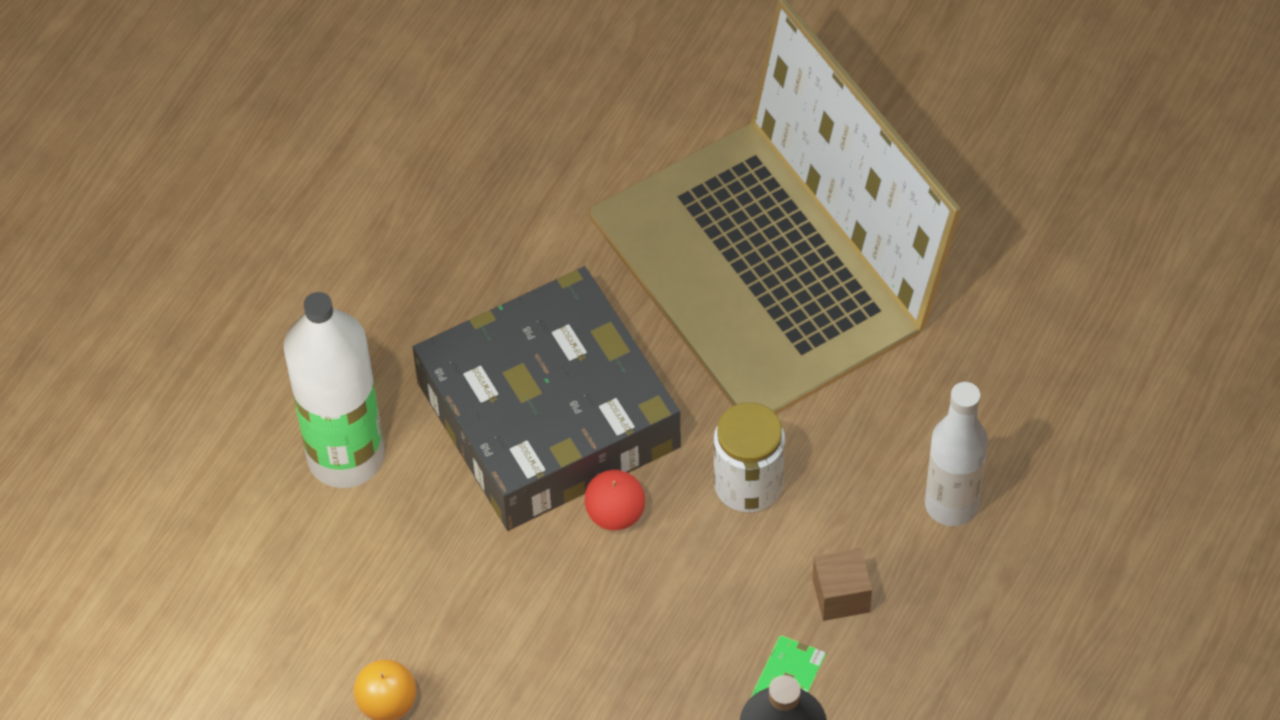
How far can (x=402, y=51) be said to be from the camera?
4.022 metres

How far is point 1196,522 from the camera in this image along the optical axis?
3.656 metres

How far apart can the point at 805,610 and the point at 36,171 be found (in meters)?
1.080

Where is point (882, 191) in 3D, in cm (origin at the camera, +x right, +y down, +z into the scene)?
(27.4, -19.0, 373.3)

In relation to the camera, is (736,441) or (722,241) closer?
(736,441)

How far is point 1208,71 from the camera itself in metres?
3.984

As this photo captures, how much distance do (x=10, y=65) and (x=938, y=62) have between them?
1.128 metres

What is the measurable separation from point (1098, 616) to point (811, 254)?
1.826 ft

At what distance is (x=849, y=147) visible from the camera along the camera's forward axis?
3.760 metres

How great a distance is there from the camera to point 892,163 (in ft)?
12.107

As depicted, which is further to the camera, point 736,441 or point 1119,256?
point 1119,256

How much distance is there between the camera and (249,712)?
11.658ft

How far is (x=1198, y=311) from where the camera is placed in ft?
12.475

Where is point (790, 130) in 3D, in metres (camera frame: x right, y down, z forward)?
(0.176, -0.268, 3.865)

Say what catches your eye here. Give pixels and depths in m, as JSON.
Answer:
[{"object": "cube", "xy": [842, 584], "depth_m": 3.563}, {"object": "bottle", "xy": [957, 460], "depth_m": 3.540}]

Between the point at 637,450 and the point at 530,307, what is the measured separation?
8.17 inches

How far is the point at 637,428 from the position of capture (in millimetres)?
3639
